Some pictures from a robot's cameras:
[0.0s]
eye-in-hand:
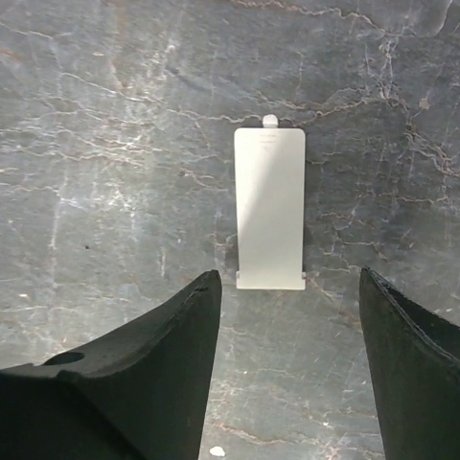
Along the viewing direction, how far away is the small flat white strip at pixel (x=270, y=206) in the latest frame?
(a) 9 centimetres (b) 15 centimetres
(b) 15 centimetres
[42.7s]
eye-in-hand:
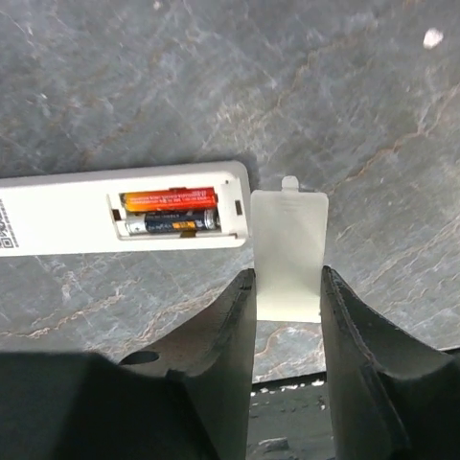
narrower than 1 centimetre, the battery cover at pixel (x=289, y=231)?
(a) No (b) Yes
(a) No
